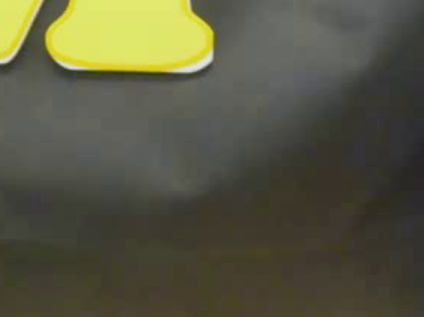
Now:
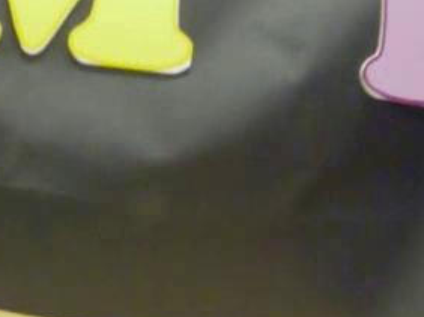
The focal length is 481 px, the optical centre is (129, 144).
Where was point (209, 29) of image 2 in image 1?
[232, 6]
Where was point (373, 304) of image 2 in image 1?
out of view
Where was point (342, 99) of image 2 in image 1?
[413, 88]
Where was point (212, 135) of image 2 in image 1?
[251, 153]
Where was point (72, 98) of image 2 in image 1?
[62, 118]
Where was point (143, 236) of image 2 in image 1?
[174, 277]
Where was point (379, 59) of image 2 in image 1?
out of view
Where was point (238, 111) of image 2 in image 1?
[282, 118]
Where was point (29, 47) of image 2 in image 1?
out of view
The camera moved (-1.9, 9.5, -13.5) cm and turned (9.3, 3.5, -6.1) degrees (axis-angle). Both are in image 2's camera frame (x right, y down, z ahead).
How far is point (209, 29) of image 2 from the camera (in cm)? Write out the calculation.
Same point in image 1: (232, 6)
Lens distortion: too large to triangulate
Estimated depth: about 55.1 cm
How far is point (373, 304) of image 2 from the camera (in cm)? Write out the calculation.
Same point in image 1: out of view, so can't triangulate
Estimated depth: about 55.9 cm
